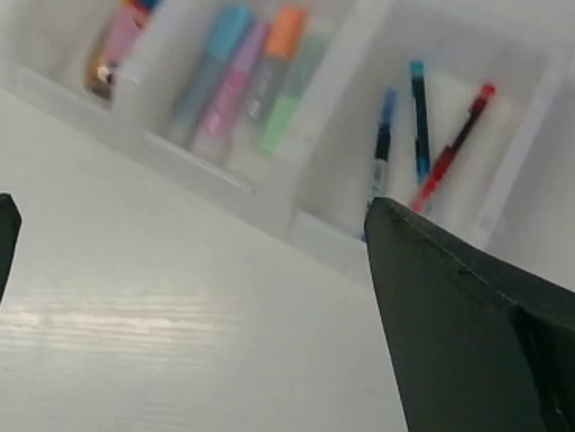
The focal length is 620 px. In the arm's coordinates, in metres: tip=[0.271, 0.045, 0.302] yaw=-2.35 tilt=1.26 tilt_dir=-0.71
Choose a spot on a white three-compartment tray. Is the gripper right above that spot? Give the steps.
White three-compartment tray: at (300, 194)
Where the gripper would land: (296, 318)
Error right in the picture: about 0.010 m
Error up in the picture: about 0.069 m
Picture right, in the arm's axes = (cos(yaw), sin(yaw)) = (cos(-2.35), sin(-2.35)) = (-0.703, -0.711)
Picture up, in the arm's axes = (-sin(yaw), cos(yaw)) = (0.711, -0.703)
Move = error right * picture right + error up * picture up = 0.010 * (-0.703, -0.711) + 0.069 * (0.711, -0.703) = (0.042, -0.056) m
New position = tip + move = (0.271, 0.045) + (0.042, -0.056) = (0.313, -0.011) m
Length of the move = sqrt(0.042^2 + (-0.056)^2) = 0.070 m
Lined up (within 0.02 m)? 0.070 >= 0.02, so no
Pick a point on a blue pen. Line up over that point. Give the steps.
Blue pen: at (380, 160)
Where the gripper would land: (296, 318)
Error right in the picture: about 0.063 m
Error up in the picture: about 0.106 m
Picture right, in the arm's axes = (cos(yaw), sin(yaw)) = (cos(-2.35), sin(-2.35)) = (-0.703, -0.711)
Picture up, in the arm's axes = (-sin(yaw), cos(yaw)) = (0.711, -0.703)
Move = error right * picture right + error up * picture up = 0.063 * (-0.703, -0.711) + 0.106 * (0.711, -0.703) = (0.031, -0.119) m
New position = tip + move = (0.271, 0.045) + (0.031, -0.119) = (0.302, -0.074) m
Length of the move = sqrt(0.031^2 + (-0.119)^2) = 0.123 m
Already lined up (within 0.02 m)? 0.123 >= 0.02, so no
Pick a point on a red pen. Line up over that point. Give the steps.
Red pen: at (488, 90)
Where the gripper would land: (296, 318)
Error right in the picture: about 0.142 m
Error up in the picture: about 0.155 m
Picture right, in the arm's axes = (cos(yaw), sin(yaw)) = (cos(-2.35), sin(-2.35)) = (-0.703, -0.711)
Picture up, in the arm's axes = (-sin(yaw), cos(yaw)) = (0.711, -0.703)
Move = error right * picture right + error up * picture up = 0.142 * (-0.703, -0.711) + 0.155 * (0.711, -0.703) = (0.010, -0.210) m
New position = tip + move = (0.271, 0.045) + (0.010, -0.210) = (0.281, -0.165) m
Length of the move = sqrt(0.010^2 + (-0.210)^2) = 0.210 m
Already lined up (within 0.02 m)? 0.210 >= 0.02, so no
